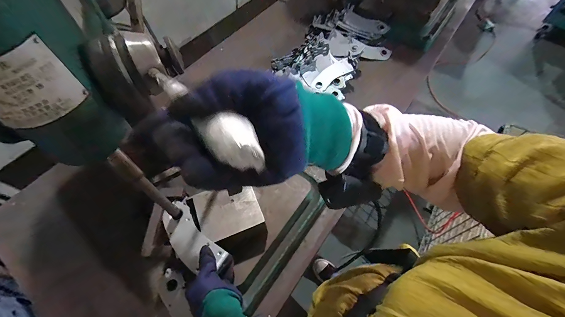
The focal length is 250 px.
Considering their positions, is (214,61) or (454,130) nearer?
(454,130)

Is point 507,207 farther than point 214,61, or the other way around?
point 214,61

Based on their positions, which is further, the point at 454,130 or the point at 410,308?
the point at 454,130

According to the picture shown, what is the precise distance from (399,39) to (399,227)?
908 millimetres

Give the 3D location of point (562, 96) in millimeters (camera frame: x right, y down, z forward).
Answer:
(1937, -432, 1752)

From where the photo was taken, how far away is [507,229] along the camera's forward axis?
24.3cm

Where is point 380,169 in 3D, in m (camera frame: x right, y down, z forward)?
(0.104, 0.011, 0.268)

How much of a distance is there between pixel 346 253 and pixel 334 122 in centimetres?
128.7

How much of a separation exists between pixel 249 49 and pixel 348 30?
0.403 m

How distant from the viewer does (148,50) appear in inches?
10.62

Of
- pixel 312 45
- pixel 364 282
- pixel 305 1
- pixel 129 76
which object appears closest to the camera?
pixel 129 76

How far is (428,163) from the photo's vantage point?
279 millimetres

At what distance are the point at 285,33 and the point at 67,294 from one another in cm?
106.9

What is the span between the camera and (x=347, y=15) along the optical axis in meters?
1.007

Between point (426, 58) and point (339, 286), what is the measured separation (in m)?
1.143

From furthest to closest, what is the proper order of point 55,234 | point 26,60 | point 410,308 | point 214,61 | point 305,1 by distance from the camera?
point 305,1 > point 214,61 > point 55,234 > point 410,308 > point 26,60

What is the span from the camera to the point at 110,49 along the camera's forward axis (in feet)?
0.846

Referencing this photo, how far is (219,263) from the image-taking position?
0.467m

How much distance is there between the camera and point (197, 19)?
1.359 metres

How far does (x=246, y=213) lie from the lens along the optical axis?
531mm

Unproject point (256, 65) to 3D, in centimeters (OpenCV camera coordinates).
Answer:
(-10.8, -38.2, 104.2)

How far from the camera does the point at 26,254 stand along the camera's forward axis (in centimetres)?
60.5

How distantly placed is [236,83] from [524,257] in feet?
0.854
